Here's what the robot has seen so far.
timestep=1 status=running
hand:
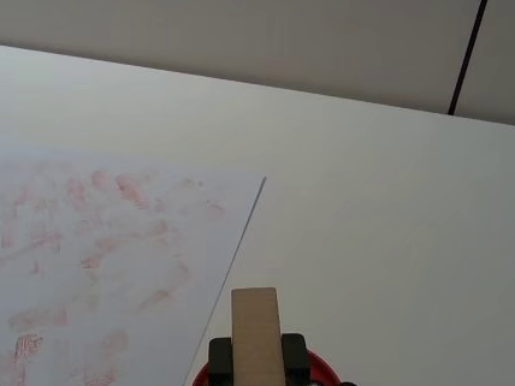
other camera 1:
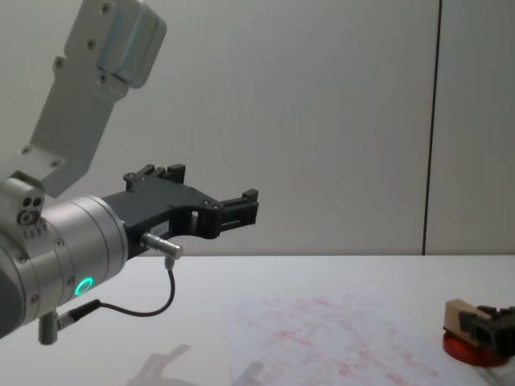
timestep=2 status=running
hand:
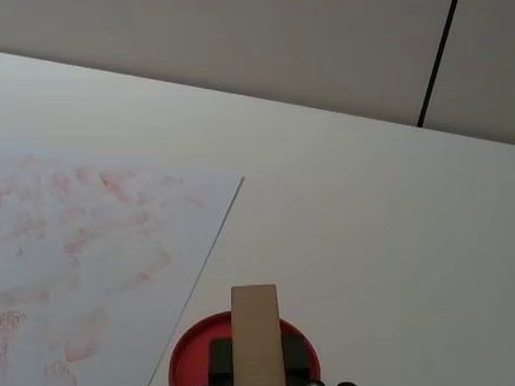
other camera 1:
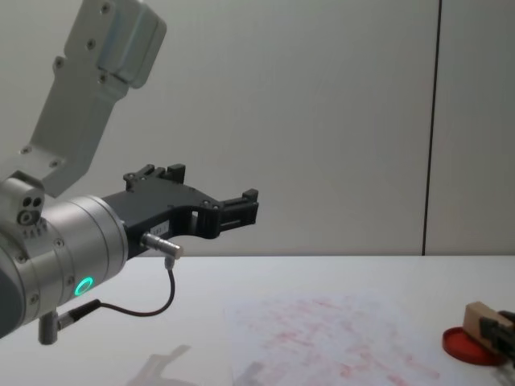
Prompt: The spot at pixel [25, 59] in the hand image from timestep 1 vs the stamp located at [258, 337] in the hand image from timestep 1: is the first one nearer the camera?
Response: No.

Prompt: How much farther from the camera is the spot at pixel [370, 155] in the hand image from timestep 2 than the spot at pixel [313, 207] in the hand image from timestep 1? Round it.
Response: 9 centimeters.

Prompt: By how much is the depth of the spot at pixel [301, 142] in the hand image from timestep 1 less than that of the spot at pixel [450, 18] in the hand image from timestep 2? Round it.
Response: 6 centimeters.

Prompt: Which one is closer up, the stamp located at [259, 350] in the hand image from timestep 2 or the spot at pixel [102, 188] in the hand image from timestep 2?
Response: The stamp located at [259, 350] in the hand image from timestep 2.

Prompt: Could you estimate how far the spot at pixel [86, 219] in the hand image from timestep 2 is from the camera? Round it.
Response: 29 centimeters.

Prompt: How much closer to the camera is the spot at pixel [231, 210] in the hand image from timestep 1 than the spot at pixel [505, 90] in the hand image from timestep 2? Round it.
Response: 14 centimeters.

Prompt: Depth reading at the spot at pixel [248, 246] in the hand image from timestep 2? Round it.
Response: 28 centimeters.

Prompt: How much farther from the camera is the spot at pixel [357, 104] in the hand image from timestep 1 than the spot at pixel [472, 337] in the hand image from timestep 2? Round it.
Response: 20 centimeters.

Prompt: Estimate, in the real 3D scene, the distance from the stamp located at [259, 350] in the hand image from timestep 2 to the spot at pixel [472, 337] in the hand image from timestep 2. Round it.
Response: 13 centimeters.

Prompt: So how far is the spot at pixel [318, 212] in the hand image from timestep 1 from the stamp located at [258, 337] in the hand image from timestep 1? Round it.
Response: 15 centimeters.

